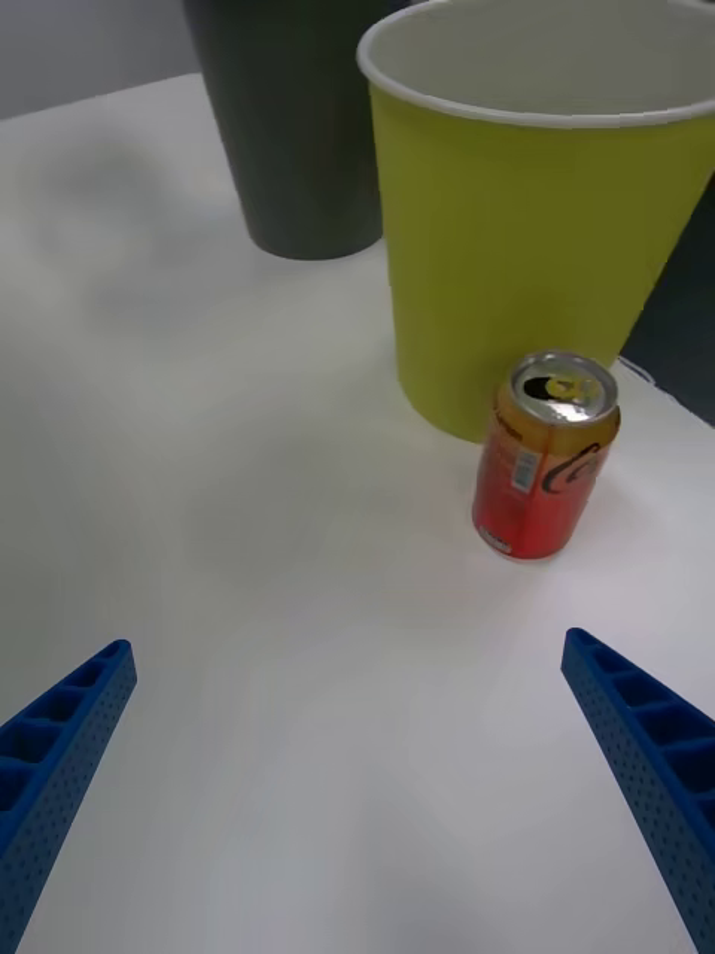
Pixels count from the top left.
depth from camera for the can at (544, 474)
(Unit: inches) 11.8 inches
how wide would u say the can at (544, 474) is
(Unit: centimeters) 6.1 centimeters
